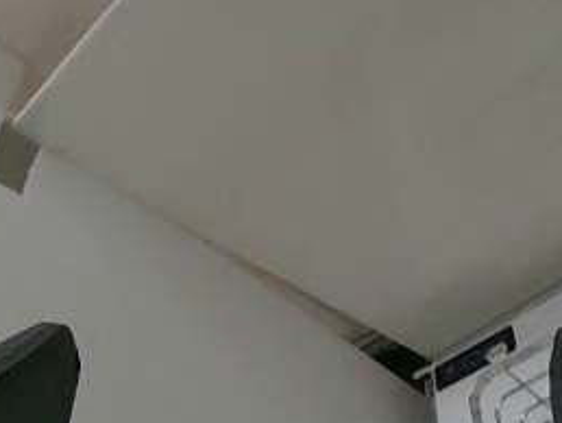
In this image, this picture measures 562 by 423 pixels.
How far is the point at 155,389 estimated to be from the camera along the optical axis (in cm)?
70.2

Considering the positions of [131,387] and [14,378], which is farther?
[131,387]

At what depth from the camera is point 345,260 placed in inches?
33.88

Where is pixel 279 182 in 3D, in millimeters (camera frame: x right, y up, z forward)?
(0, 26, 784)

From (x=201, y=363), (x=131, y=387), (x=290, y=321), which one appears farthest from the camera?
(x=290, y=321)

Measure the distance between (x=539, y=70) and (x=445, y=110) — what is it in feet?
0.273

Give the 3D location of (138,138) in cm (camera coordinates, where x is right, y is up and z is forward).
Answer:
(-12.1, 6.2, 74.7)

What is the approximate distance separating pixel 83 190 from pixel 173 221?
98 millimetres

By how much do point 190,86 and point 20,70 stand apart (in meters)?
0.172

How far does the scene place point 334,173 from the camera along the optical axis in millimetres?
778

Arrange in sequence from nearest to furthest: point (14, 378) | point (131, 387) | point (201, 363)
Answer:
1. point (14, 378)
2. point (131, 387)
3. point (201, 363)

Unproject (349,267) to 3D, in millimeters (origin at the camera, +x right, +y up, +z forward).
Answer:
(71, -57, 869)

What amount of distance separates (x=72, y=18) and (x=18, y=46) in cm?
6.1

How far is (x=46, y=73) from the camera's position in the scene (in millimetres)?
790

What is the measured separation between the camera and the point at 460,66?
69.3cm

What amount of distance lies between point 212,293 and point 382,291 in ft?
0.623

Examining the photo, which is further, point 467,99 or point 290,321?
point 290,321

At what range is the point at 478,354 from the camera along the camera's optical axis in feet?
3.012

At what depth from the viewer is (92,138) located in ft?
2.452

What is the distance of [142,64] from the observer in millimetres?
692

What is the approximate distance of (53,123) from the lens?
2.412 feet

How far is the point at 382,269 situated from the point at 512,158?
0.185 m
